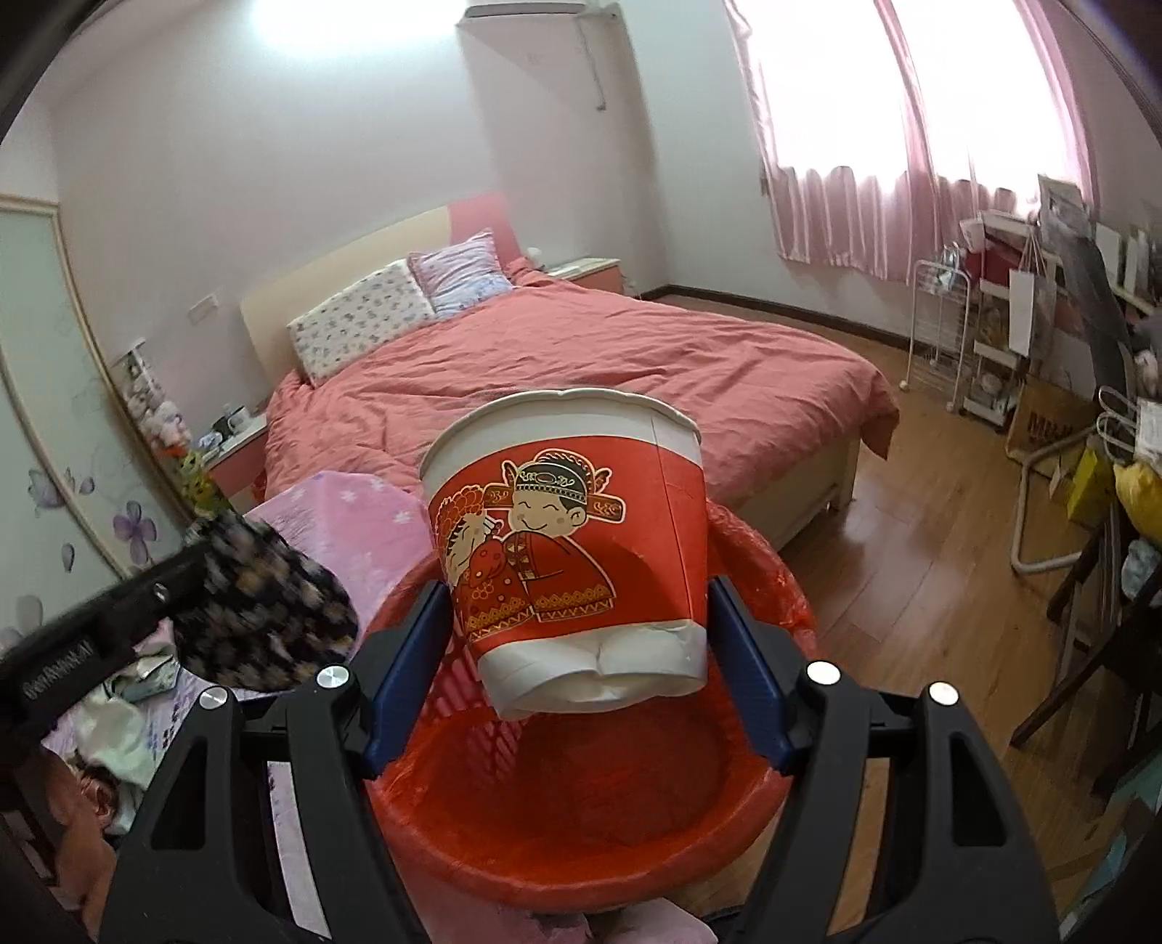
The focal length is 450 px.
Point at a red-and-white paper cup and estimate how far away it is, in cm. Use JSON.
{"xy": [574, 538], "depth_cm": 9.9}
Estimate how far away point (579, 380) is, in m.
1.047
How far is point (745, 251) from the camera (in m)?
2.266
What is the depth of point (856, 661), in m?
0.766
